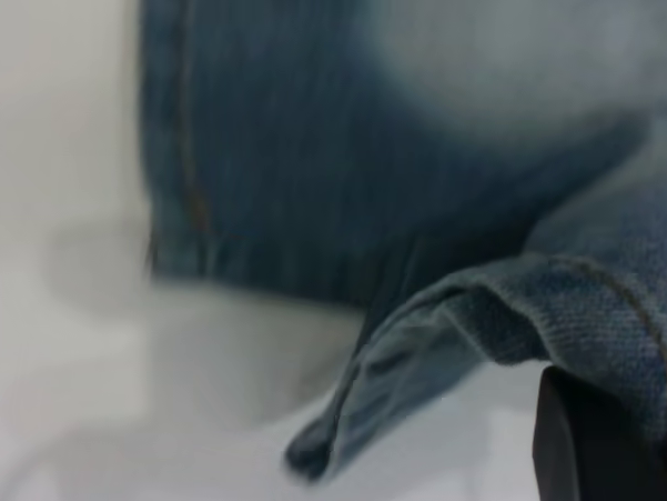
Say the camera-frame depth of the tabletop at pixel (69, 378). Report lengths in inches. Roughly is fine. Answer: about 8 in
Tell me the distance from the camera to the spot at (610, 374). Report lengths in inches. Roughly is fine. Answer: about 4 in
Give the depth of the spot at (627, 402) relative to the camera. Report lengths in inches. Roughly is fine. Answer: about 4 in
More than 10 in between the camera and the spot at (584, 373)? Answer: no
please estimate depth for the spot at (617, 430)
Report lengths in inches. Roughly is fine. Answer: about 4 in
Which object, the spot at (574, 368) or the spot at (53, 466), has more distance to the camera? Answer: the spot at (53, 466)
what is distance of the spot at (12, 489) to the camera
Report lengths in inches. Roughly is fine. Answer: about 8 in
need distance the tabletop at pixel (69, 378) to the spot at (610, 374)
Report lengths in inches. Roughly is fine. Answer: about 6 in
